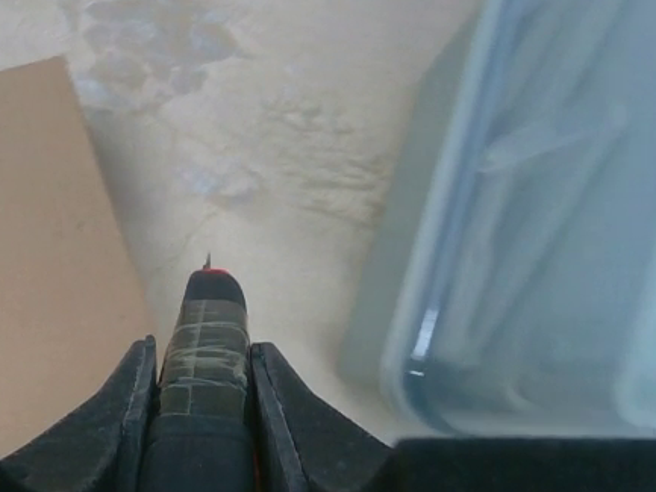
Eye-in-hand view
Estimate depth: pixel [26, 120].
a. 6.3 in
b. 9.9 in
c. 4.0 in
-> b. 9.9 in
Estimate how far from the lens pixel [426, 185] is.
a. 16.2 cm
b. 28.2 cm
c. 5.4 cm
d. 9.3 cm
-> b. 28.2 cm
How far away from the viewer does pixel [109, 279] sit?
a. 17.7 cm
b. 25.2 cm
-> b. 25.2 cm
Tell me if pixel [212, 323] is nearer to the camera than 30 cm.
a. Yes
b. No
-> a. Yes
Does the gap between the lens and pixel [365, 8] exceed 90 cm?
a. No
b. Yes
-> a. No
